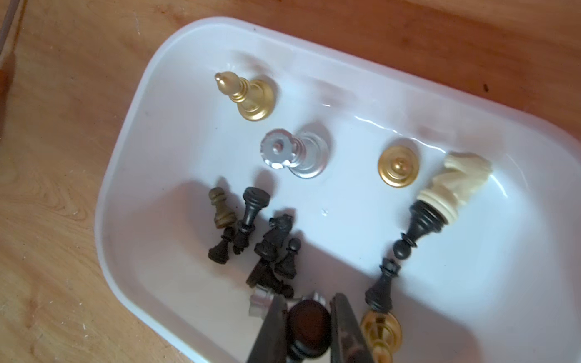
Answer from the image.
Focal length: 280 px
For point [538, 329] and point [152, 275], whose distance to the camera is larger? point [152, 275]
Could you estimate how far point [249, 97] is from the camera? 19.3 centimetres
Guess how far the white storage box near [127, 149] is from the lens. 18.3 centimetres
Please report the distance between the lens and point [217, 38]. 16.7 centimetres
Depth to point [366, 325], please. 18.2 centimetres
